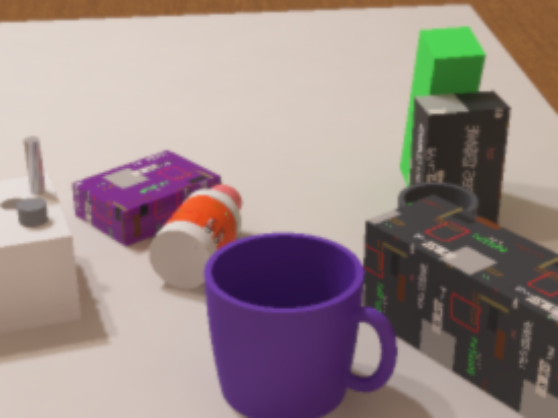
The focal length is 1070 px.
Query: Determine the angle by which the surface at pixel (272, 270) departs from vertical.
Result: 3°.
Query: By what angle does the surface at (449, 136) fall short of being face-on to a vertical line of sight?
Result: 90°.
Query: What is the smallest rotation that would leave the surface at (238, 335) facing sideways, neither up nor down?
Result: 3°.
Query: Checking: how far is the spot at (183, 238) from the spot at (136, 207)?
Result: 88 mm.
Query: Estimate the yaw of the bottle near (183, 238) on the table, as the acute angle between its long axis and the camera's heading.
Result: 17°.
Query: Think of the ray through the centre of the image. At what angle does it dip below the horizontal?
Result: 27°.
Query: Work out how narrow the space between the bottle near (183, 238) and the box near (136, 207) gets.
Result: 16 mm.
